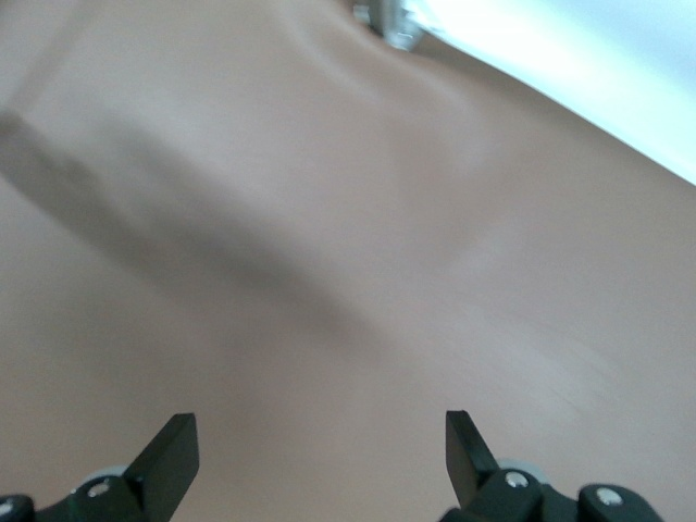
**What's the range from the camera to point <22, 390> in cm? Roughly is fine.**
around 52 cm

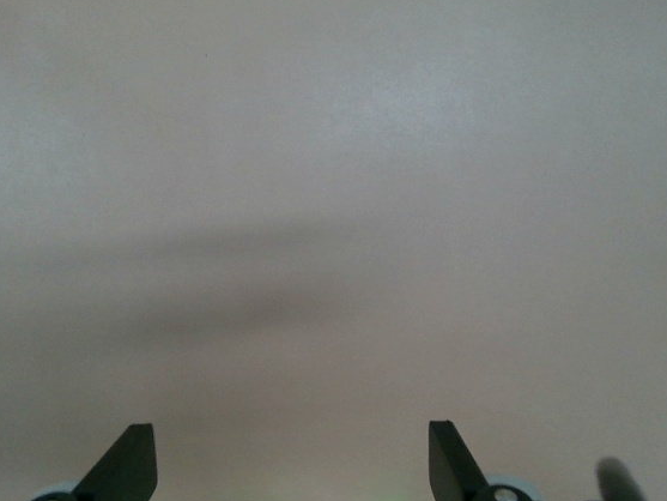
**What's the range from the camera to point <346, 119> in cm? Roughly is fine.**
around 59 cm

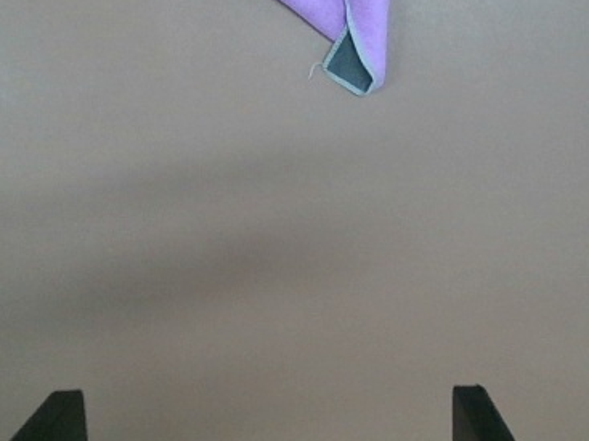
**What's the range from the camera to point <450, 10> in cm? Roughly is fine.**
around 57 cm

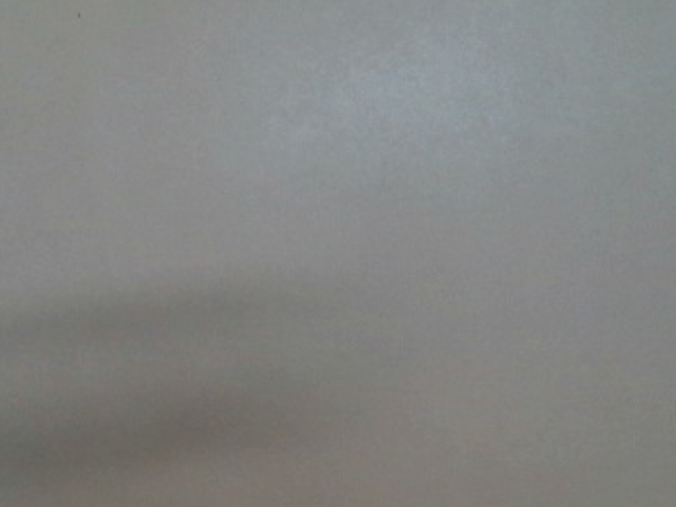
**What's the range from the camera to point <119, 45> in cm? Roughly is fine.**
around 59 cm

